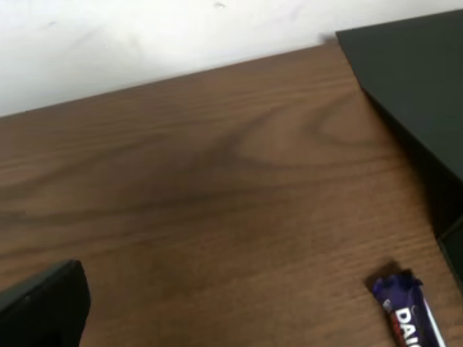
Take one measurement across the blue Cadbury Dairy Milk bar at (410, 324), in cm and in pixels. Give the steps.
Physical size ≈ 2.8 cm
Edge pixels: (395, 330), (432, 316)
Size in the image = √((432 - 395)² + (330 - 316)²) = 40 px
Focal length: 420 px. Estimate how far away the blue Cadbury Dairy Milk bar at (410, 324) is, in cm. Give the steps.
Depth = focal length · physical size / size in the image = 420 · 2.8 / 40 = 29.4 cm
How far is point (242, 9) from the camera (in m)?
0.423
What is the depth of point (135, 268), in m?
0.319
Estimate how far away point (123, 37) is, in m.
0.403
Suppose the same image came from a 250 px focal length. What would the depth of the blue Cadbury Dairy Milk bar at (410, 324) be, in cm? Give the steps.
Depth = focal length · physical size / size in the image = 250 · 2.8 / 40 = 17.5 cm
